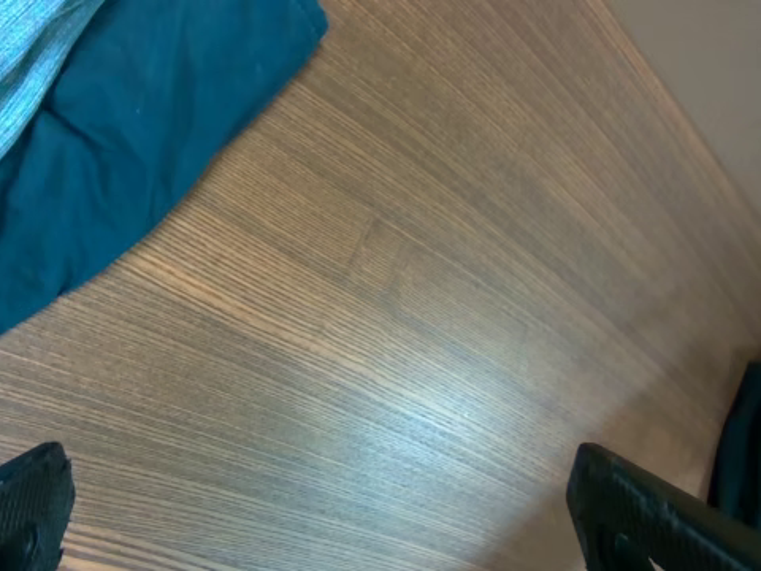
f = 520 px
Quick check: fingertips to the dark cloth @ (181, 64), along the approach axis, how far?

About 19 cm

Compared with the jaws, is the dark cloth @ (181, 64) on the left or the right?

Left

In the gripper's own coordinates, how far up or down is the dark cloth @ (181, 64) from its approach axis?

6 cm up

